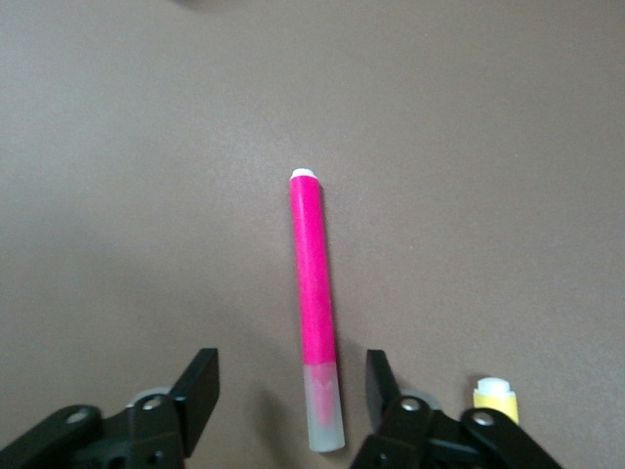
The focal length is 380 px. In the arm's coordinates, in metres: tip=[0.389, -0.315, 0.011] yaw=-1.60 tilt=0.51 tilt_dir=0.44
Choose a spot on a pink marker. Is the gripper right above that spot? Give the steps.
Pink marker: pixel (326, 437)
Spot straight below the gripper: (301, 381)
Gap right in the image ≈ 0.013 m
Gap up in the image ≈ -0.023 m
Image right, in the arm's axes = (cos(yaw), sin(yaw)) = (cos(-1.60), sin(-1.60)) = (-0.029, -1.000)
Image up, in the arm's axes = (-sin(yaw), cos(yaw)) = (1.000, -0.029)
Move = gap right · image right + gap up · image up = 0.013 · (-0.029, -1.000) + (-0.023) · (1.000, -0.029) = (-0.023, -0.012) m
Target = tip + move = (0.389, -0.315) + (-0.023, -0.012) = (0.366, -0.327) m
Distance to move = √((-0.023)² + (-0.012)²) = 0.026 m
Lined up (within 0.02 m)? 0.026 ≥ 0.02, so no
